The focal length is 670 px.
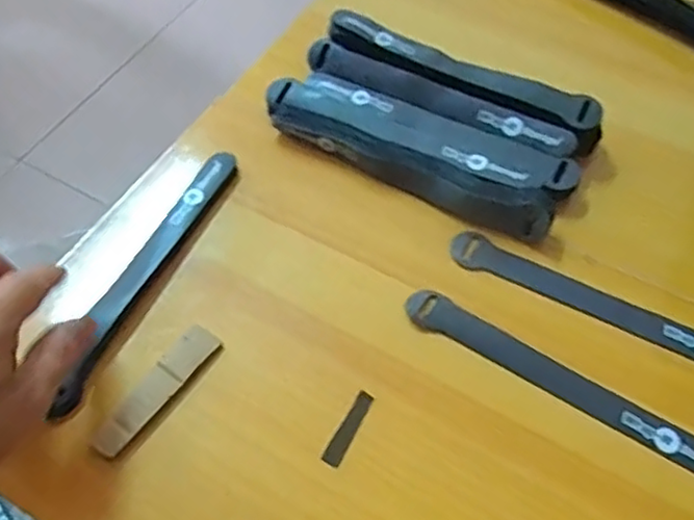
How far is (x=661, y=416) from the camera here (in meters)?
0.373

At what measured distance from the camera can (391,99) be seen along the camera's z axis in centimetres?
48.2

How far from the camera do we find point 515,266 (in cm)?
43.0

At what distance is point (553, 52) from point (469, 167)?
0.184m

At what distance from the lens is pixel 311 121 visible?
18.53 inches

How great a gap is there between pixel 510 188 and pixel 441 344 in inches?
4.37

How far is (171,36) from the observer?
4.520 ft

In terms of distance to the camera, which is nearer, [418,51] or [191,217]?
[191,217]

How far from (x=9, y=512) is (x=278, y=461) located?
48.2 centimetres

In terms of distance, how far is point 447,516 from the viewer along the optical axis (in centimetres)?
34.1

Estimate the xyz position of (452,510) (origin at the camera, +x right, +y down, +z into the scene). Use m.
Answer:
(0.053, 0.127, 0.342)

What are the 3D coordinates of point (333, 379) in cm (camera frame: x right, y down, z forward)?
(-0.8, 6.7, 38.2)

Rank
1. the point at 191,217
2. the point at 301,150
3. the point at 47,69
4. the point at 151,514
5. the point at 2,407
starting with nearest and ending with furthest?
the point at 2,407
the point at 151,514
the point at 191,217
the point at 301,150
the point at 47,69

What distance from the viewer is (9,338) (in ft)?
0.970

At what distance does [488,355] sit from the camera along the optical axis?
0.391 meters

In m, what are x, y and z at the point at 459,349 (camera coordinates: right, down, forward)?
(0.065, 0.052, 0.390)

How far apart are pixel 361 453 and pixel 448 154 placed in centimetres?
20.7

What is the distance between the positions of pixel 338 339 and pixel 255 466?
8.6cm

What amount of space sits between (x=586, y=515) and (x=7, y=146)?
1463mm

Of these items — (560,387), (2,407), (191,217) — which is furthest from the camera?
(191,217)

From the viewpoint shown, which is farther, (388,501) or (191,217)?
(191,217)

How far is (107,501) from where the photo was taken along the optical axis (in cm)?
34.1
